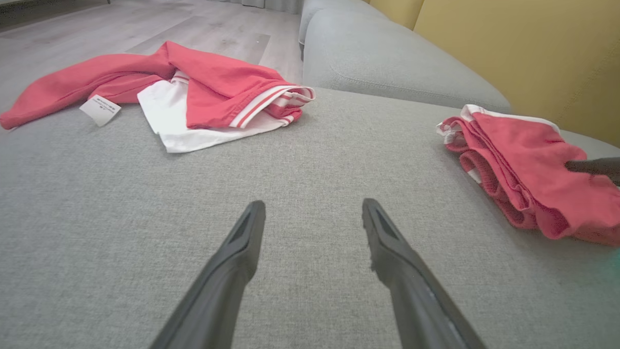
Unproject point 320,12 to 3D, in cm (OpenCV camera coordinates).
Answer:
(5.6, -87.8, 138.1)

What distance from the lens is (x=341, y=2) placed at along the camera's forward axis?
177.1cm

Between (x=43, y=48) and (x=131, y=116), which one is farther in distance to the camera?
(x=43, y=48)

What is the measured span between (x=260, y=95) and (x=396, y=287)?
24.2 centimetres

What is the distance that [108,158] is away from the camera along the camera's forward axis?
21.7 centimetres

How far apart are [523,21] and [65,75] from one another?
112.6 cm

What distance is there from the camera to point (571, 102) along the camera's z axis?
24.02 inches

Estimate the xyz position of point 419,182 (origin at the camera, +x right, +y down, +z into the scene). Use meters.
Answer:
(0.107, 0.008, 0.245)

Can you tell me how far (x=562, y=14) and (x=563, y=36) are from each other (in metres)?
0.068

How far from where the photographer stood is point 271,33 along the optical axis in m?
2.287

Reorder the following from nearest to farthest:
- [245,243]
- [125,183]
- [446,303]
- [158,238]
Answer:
[446,303] < [245,243] < [158,238] < [125,183]

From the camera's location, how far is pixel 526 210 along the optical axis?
0.197m

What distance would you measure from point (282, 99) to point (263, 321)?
215mm

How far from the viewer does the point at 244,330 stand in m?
0.137

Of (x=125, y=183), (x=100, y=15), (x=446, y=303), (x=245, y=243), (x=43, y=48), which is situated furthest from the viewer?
(x=100, y=15)

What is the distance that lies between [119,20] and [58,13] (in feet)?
1.565

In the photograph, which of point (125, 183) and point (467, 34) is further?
point (467, 34)

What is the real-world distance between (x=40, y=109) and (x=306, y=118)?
0.981 ft

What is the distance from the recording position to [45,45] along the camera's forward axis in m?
1.340

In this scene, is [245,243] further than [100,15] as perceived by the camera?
No

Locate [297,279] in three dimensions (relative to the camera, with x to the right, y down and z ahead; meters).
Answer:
(-0.008, 0.068, 0.160)

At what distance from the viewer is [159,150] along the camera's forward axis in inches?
9.13

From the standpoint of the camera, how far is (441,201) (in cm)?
23.0
